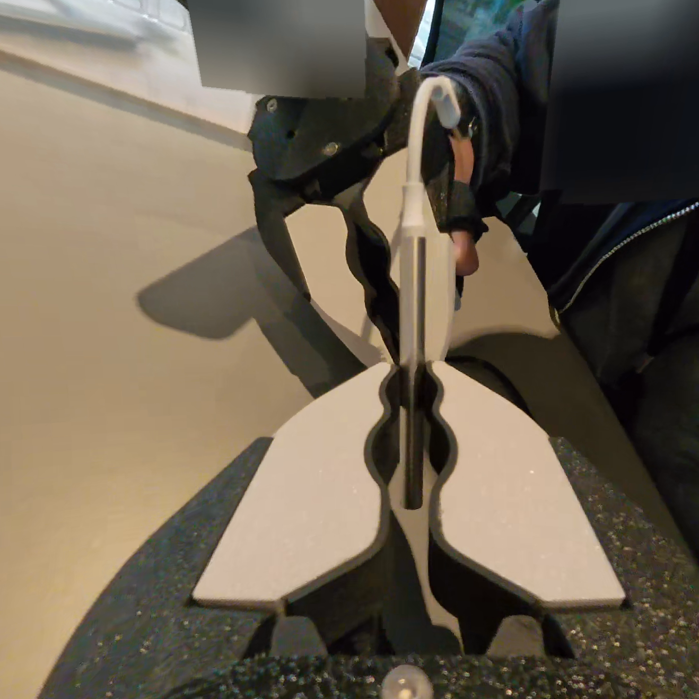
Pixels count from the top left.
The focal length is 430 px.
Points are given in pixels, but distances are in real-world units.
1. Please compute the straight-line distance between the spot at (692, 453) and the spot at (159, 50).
Roughly 499 mm
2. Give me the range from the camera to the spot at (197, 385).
Roughly 197 mm
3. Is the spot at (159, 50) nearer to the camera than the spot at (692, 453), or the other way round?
The spot at (692, 453)
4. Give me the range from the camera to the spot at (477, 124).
Roughly 281 mm
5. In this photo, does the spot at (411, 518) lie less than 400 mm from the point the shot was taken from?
Yes
